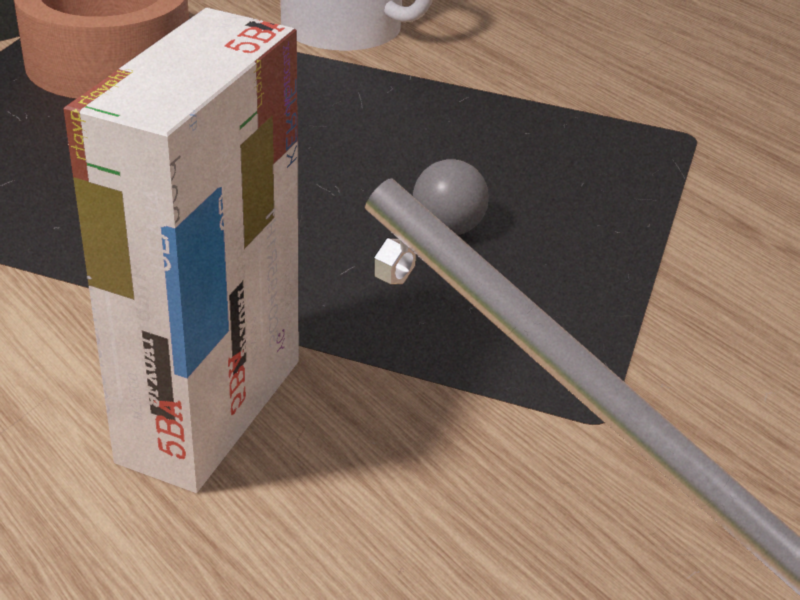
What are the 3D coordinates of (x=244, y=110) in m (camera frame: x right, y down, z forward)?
(-0.055, -0.067, 0.409)

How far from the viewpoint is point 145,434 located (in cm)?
45.4

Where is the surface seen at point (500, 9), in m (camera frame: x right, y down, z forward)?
(0.074, -0.214, 0.856)

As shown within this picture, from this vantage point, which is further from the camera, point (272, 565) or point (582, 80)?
point (582, 80)

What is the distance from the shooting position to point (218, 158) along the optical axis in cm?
40.0

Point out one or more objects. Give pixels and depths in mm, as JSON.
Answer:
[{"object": "box", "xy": [191, 238], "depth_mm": 398}]

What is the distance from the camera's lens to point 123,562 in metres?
0.435

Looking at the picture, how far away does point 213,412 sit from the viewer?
0.456m

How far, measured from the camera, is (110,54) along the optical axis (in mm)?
698

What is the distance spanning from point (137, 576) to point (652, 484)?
210 mm

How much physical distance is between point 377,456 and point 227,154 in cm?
15.0

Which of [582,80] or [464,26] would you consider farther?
[464,26]

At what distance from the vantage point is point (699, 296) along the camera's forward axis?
58.6 centimetres

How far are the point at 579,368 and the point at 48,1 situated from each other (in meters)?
0.591

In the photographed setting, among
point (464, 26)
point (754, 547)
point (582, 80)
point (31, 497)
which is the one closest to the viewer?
point (754, 547)

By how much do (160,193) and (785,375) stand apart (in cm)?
31.2

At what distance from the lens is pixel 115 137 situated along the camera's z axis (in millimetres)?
373

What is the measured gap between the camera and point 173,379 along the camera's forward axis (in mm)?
429
